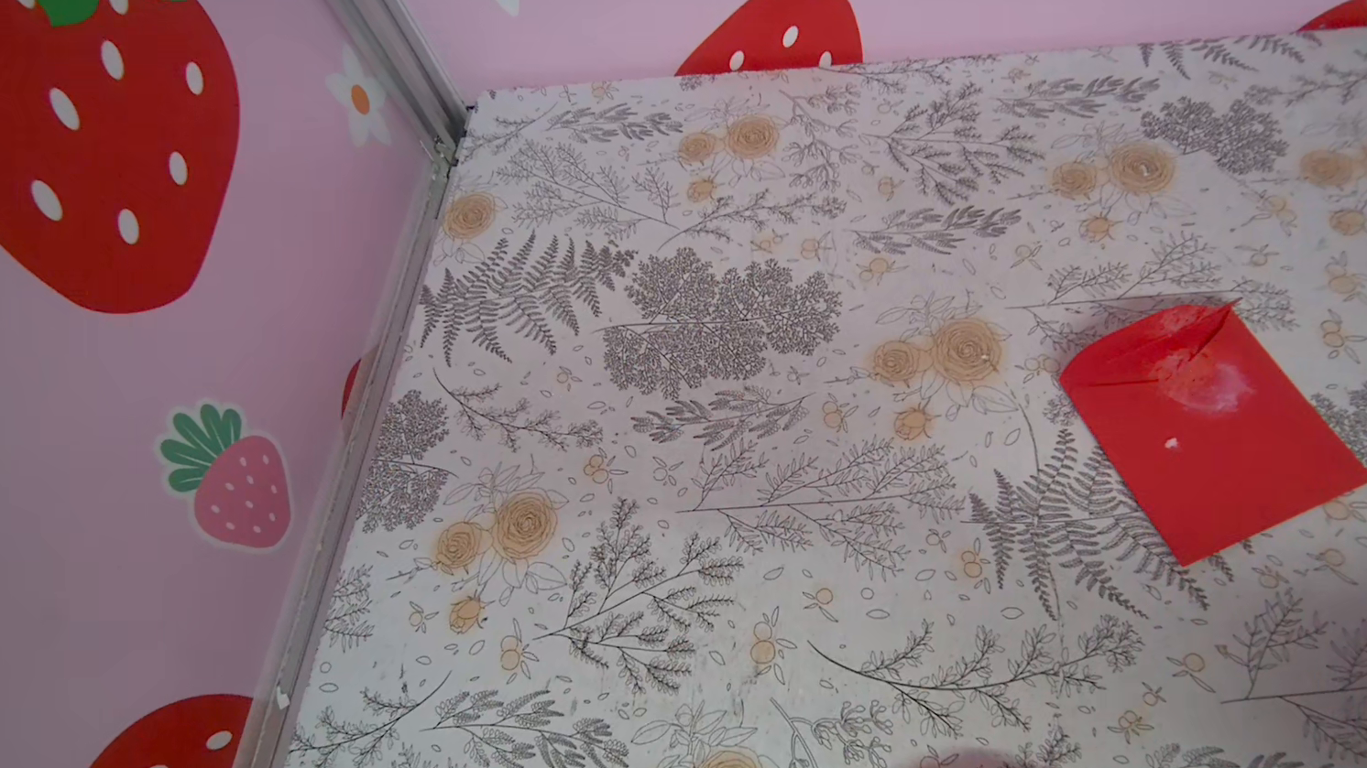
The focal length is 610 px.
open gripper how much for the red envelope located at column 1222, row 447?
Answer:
10.2 cm.
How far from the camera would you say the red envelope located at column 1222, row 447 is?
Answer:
31.1 cm.
